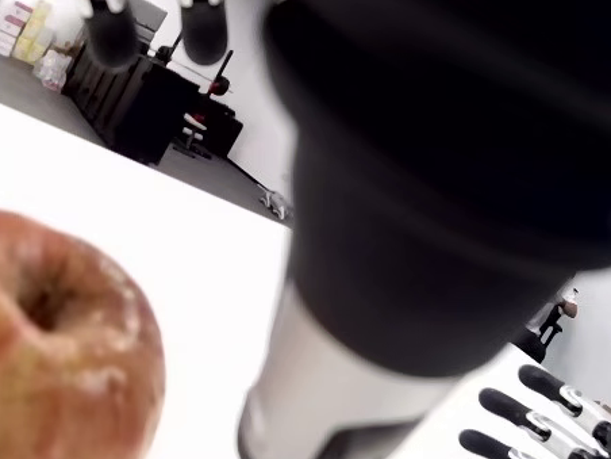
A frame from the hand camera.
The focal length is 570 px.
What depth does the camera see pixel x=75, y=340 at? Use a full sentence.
In camera coordinates, pixel x=75, y=340 has a depth of 8.9 cm.
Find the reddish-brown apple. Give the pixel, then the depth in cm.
x=2, y=375, 7.3 cm
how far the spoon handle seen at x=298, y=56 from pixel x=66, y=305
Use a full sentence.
I can't answer that: there isn't a spoon handle in the photo.
